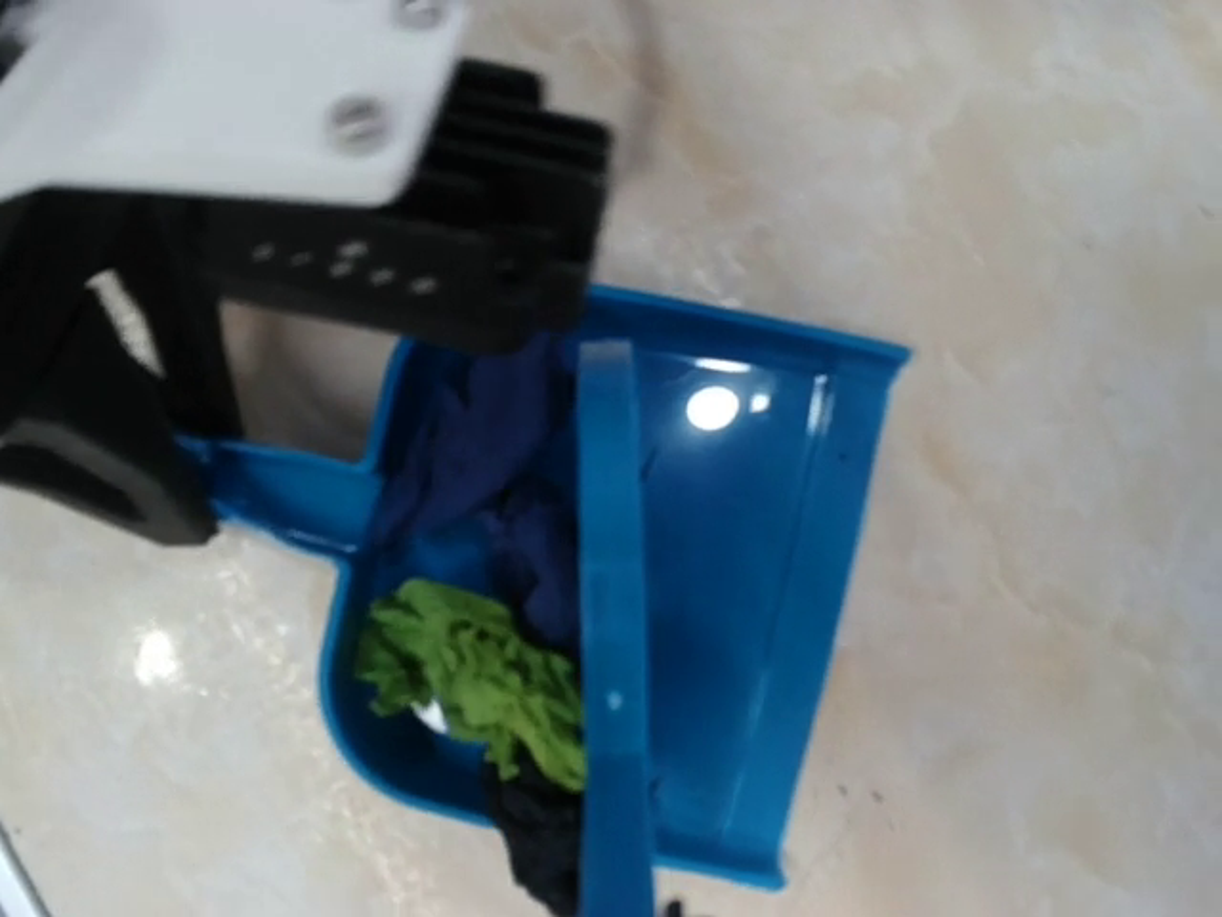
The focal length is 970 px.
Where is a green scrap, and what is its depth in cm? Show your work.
Location: (440, 640)
Edge pixels: (456, 738), (515, 626)
Size in pixels = √((515 - 456)² + (738 - 626)²) = 127 px
True size ≈ 2.7 cm
Depth = focal length × true size / size in pixels = 970 × 2.7 / 127 = 20.6 cm
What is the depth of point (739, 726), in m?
0.218
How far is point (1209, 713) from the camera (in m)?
0.220
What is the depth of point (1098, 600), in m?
0.221
